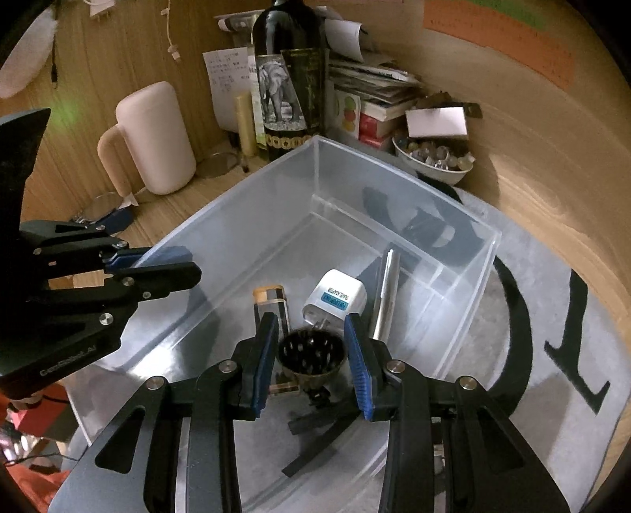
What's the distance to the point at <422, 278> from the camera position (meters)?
0.192 m
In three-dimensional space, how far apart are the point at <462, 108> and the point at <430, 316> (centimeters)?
22.3 cm
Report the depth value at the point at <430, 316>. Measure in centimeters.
17.3 cm
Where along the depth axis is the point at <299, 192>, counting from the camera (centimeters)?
20.8 cm
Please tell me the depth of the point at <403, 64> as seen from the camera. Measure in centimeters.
24.0 cm
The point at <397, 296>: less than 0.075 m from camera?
no
